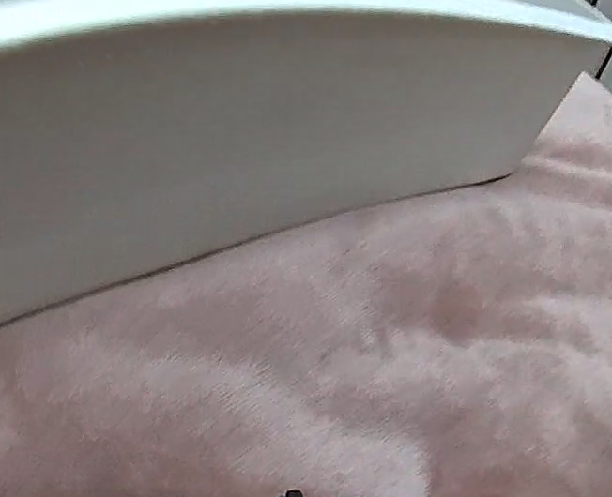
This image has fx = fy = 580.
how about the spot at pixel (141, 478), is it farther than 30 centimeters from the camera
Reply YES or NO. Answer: NO.
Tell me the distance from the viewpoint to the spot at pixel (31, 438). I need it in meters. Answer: 0.125 meters.
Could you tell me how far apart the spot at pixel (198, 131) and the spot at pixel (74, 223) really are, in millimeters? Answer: 38 millimeters.
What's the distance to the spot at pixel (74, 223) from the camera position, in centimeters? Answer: 13.5 centimeters.
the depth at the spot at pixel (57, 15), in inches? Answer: 3.3 inches.
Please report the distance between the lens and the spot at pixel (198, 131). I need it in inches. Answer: 5.4 inches.
